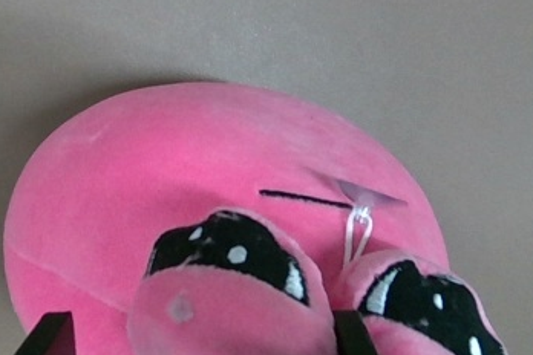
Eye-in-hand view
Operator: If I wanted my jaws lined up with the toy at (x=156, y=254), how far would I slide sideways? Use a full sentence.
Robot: Measured sideways from the fingers, the position of the toy at (x=156, y=254) is 1.0 centimetres to the left.
